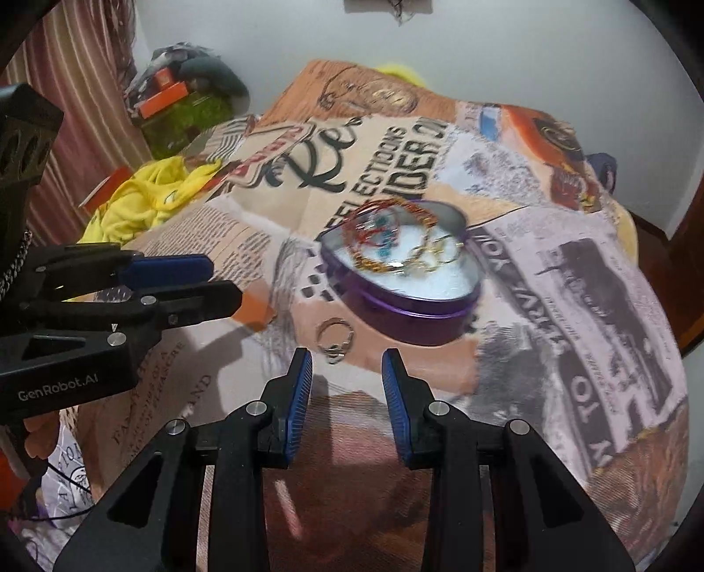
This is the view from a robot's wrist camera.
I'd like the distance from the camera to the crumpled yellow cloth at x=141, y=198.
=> It's about 43.9 centimeters away.
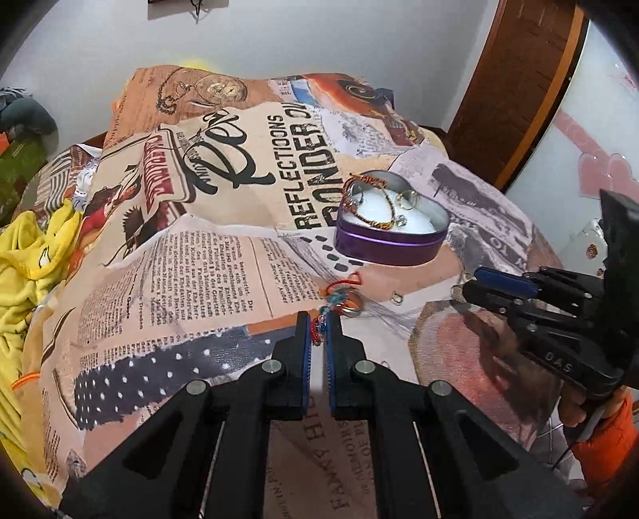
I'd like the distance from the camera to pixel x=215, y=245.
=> It's about 15.2 centimeters away.
